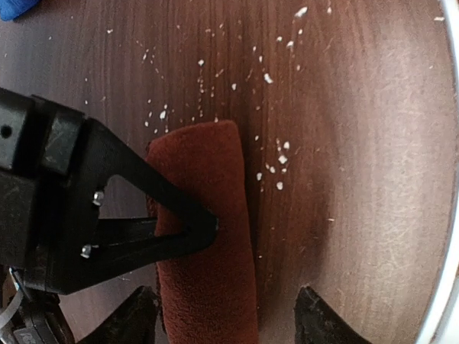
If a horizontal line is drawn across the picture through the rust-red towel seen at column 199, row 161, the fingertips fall below it.
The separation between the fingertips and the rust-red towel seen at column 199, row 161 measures 0.067 meters.
